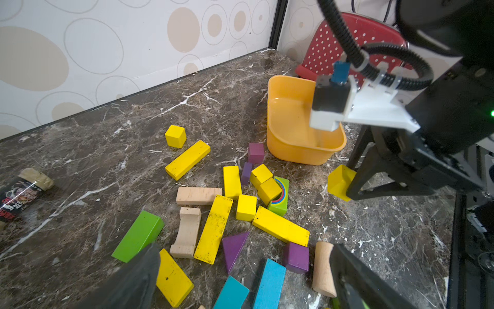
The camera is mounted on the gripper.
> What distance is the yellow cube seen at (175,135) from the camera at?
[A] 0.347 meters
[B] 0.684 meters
[A] 0.347 meters
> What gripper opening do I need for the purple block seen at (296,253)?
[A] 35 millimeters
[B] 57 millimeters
[A] 35 millimeters
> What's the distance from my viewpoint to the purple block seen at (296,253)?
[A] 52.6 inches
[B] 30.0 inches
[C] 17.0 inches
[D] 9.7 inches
[D] 9.7 inches
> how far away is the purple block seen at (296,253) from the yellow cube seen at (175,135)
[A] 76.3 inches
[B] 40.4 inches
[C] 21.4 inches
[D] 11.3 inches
[D] 11.3 inches
